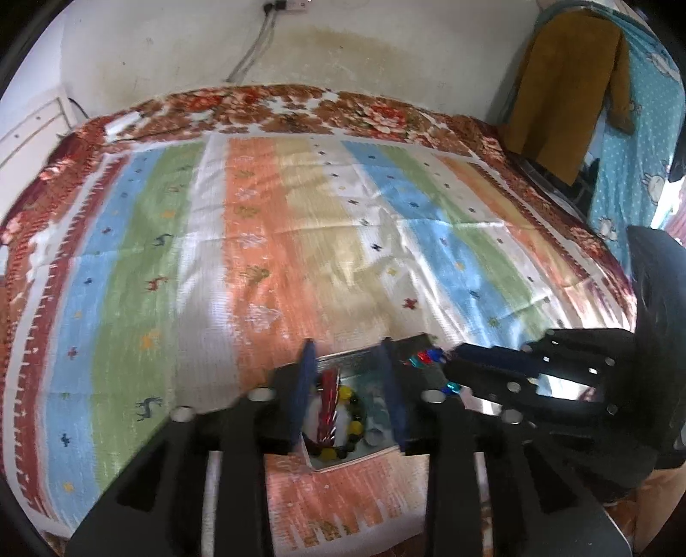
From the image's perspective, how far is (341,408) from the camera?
0.789 ft

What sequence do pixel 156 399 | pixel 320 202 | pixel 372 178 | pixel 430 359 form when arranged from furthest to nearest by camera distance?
pixel 372 178, pixel 320 202, pixel 156 399, pixel 430 359

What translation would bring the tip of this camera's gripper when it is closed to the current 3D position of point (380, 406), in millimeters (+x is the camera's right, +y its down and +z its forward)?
(34, 93, 119)

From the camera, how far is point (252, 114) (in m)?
0.684

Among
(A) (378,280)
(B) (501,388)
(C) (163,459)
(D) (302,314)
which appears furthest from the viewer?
(A) (378,280)

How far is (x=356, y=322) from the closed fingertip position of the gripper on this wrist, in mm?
187

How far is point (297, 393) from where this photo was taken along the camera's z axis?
81mm

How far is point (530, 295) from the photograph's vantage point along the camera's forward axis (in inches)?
16.76

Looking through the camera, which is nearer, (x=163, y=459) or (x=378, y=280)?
(x=163, y=459)

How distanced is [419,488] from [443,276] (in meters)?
0.310

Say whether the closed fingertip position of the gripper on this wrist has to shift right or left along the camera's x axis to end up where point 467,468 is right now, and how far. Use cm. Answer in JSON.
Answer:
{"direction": "right", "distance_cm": 2.8}

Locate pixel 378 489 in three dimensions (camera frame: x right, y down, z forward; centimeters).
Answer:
(2.8, 19.1, 18.8)

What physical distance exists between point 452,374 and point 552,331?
0.079 metres

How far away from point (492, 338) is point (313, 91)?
0.986 meters

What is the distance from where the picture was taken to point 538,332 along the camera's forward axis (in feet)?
1.204

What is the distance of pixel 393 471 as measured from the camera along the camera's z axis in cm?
20.2

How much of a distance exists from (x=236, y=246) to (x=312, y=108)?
0.704 m

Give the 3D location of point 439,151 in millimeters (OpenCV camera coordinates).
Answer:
(345, -494, 858)

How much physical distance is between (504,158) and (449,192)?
2.074 ft

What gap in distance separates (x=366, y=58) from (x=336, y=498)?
1.233 metres

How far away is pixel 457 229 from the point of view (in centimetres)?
50.7

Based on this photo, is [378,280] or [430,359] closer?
[430,359]

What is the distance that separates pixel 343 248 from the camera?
394 millimetres

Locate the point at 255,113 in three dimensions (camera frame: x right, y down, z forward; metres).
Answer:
(-0.301, -0.556, 0.694)

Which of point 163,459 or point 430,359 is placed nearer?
point 163,459

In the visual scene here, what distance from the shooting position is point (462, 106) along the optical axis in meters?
1.003

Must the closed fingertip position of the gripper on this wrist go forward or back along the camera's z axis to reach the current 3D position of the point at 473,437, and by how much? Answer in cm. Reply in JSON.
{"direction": "back", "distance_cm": 7.4}
